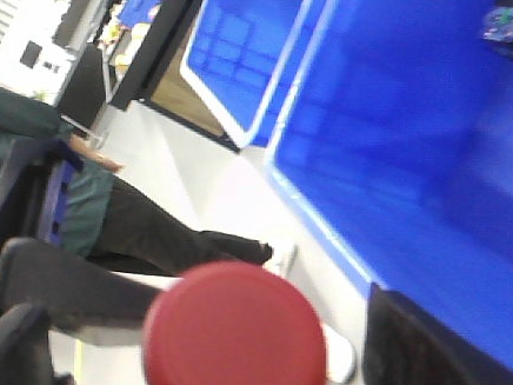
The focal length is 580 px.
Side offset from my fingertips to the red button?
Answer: right by 5 mm
